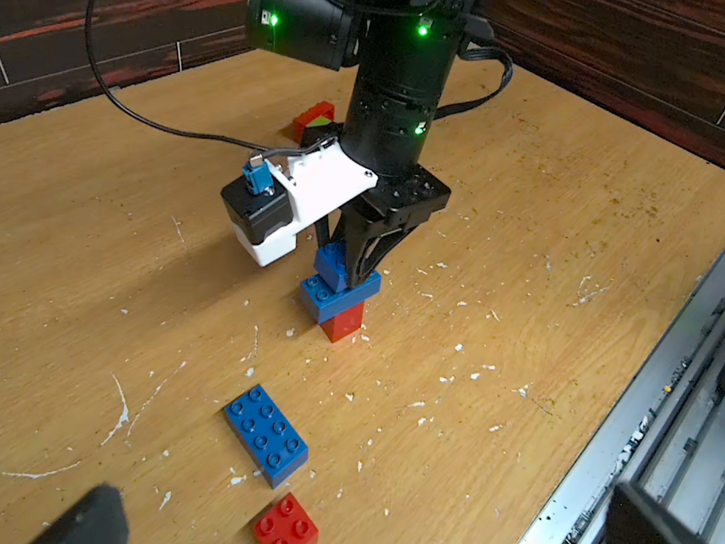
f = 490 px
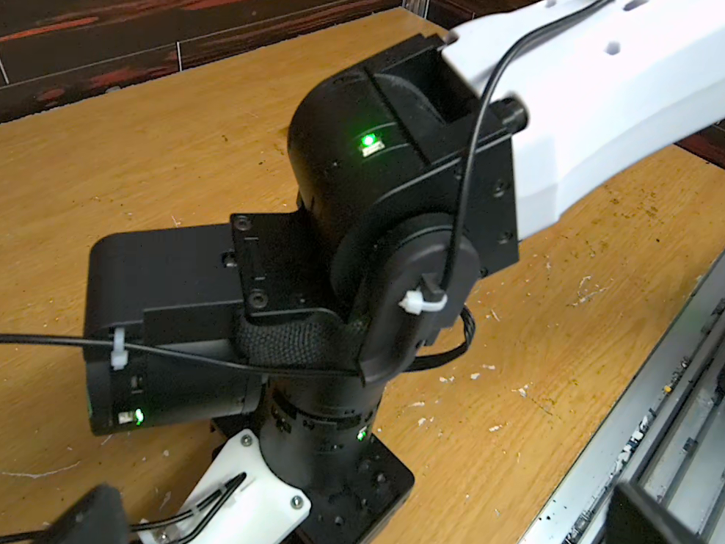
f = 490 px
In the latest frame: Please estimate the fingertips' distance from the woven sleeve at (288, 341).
81 mm.
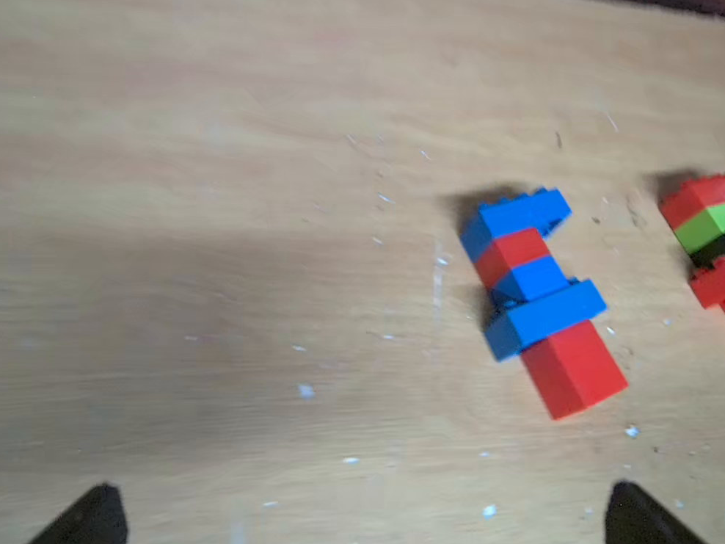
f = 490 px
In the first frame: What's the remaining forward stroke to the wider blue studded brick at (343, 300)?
275 mm.
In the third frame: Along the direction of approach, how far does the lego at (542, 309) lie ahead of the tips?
165 mm.
